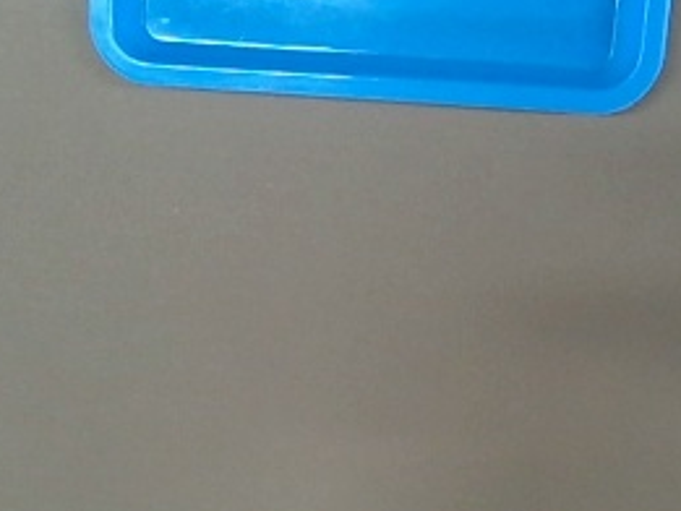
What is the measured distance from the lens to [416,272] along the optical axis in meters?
0.639

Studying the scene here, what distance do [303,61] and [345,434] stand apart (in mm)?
244

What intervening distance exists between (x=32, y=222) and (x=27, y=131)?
0.192 ft

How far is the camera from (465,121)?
2.010 feet

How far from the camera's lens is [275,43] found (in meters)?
0.615

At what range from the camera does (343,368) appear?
65.9 cm

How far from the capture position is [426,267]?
2.090 ft

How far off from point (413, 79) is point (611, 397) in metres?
0.242

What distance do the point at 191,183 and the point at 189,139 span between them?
2.8 cm

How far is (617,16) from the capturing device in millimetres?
584

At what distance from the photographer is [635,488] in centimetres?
65.8

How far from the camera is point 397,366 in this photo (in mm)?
655

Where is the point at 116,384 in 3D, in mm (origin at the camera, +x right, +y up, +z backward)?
(-147, -85, -679)

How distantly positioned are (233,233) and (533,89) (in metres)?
0.208

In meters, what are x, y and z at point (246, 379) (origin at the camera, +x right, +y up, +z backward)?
(-0.060, -0.080, -0.668)

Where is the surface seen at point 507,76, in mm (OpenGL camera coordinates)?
(99, 106, -590)

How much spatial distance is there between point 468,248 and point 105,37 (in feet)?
0.828

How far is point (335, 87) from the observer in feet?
1.939

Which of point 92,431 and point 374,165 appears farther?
point 92,431

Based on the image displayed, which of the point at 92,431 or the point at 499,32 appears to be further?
the point at 92,431
